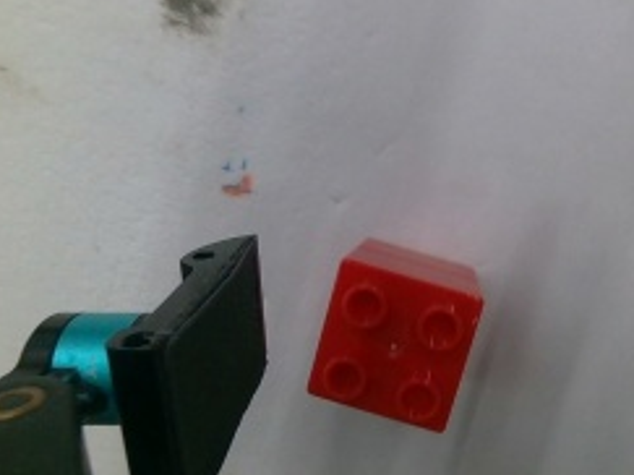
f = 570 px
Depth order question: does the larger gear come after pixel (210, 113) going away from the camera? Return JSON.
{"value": null}
Need the farther of pixel (76, 236) and the small red brick from the camera. Return JSON.
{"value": "pixel (76, 236)"}
Can you see the white table? Return JSON.
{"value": true}
